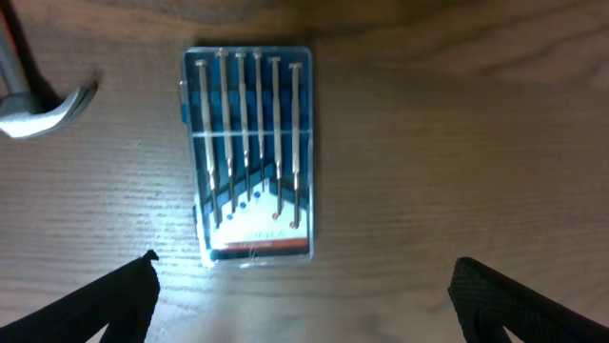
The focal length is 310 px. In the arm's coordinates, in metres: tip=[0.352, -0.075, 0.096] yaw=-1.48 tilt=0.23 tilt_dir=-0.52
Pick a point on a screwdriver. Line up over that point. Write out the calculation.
Screwdriver: pixel (202, 63)
Where the gripper would land: (281, 185)
Gap right in the image ≈ -0.043 m
Gap up in the image ≈ 0.072 m
Image right, in the arm's axes = (cos(yaw), sin(yaw)) = (cos(-1.48), sin(-1.48)) = (0.091, -0.996)
Image up, in the arm's axes = (-sin(yaw), cos(yaw)) = (0.996, 0.091)
Move = gap right × image right + gap up × image up = -0.043 × (0.091, -0.996) + 0.072 × (0.996, 0.091) = (0.068, 0.049) m
Goal = tip + move = (0.352, -0.075) + (0.068, 0.049) = (0.420, -0.026) m
Length of the move = √(0.068² + 0.049²) = 0.084 m
Lined up before moving (within 0.02 m)? 0.084 ≥ 0.02, so no
